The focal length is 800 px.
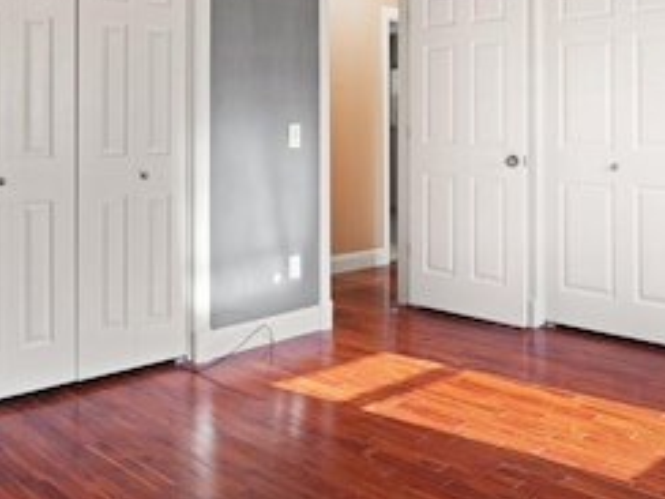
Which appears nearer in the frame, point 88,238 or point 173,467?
point 173,467

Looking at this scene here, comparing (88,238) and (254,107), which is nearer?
(88,238)

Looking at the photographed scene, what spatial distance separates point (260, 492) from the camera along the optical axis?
8.98ft

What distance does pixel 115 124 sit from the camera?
3663mm

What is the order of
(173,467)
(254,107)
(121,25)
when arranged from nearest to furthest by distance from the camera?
(173,467)
(121,25)
(254,107)

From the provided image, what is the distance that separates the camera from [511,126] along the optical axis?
483 centimetres

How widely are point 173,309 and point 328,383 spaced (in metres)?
0.85

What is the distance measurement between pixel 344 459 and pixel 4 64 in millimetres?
2090

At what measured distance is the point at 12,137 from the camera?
3.29 m

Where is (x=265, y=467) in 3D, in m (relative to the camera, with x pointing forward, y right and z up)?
(2.93, -0.25, -0.75)

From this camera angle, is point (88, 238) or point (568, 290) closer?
point (88, 238)

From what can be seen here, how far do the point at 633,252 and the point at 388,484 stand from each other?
2.43 meters

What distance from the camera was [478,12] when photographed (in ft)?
16.0

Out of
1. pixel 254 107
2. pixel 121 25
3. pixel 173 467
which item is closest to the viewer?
pixel 173 467

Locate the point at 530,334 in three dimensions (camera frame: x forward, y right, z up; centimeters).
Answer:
(483, 110, -46)

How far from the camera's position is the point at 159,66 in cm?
380

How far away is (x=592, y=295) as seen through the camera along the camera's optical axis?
480cm

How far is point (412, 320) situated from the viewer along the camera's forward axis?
5.13m

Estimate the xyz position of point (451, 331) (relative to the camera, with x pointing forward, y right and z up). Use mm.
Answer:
(4874, 667, -452)

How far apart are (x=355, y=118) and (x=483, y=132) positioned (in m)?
2.04

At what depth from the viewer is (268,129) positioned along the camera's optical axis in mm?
4369

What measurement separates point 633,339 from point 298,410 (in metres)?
2.15

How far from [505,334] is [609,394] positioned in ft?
3.43
